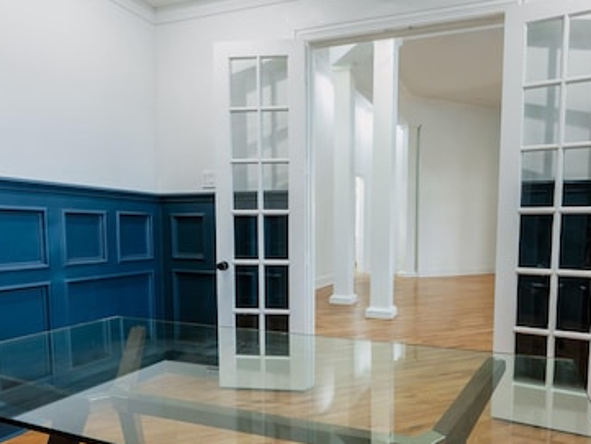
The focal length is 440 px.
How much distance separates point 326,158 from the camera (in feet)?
19.3

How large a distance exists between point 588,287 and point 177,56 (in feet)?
9.50

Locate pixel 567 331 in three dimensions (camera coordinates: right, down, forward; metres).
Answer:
(1.35, 0.55, 2.00)

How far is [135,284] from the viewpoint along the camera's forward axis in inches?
121

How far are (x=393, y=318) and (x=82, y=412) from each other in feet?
11.8

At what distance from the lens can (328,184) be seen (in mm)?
5980

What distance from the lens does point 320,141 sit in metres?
5.64

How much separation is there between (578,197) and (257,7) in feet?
7.18

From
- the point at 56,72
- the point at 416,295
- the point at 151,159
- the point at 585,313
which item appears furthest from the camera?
the point at 416,295

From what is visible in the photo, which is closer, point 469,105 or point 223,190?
point 223,190

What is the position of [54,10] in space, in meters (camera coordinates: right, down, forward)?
(-1.27, -1.12, 2.70)

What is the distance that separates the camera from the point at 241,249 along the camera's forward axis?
2.84 metres

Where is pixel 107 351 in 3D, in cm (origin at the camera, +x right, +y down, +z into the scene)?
(-68, 49, 169)

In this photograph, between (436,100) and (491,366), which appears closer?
(491,366)

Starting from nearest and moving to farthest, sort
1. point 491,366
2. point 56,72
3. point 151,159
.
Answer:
point 491,366 < point 56,72 < point 151,159

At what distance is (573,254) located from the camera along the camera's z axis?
2.01 m

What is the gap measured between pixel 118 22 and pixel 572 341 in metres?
3.23

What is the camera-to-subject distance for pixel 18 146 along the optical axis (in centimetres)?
250

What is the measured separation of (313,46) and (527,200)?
158 cm

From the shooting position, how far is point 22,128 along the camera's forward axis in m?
2.52

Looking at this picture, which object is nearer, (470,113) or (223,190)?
(223,190)

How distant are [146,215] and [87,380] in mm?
1900

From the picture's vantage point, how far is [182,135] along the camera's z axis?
323 centimetres
